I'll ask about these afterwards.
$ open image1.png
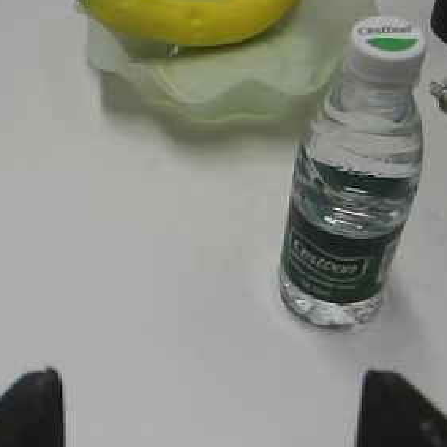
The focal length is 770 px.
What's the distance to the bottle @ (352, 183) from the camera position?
Depth: 0.341 meters.

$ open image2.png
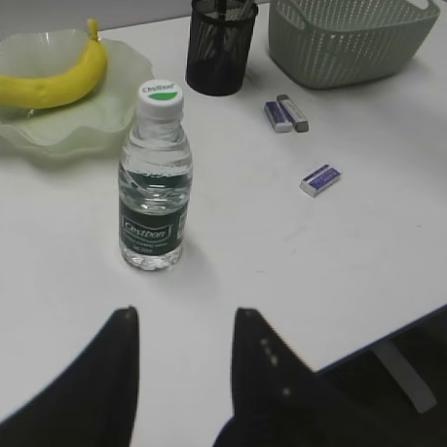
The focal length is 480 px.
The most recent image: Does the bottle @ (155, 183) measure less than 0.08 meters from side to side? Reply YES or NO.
YES

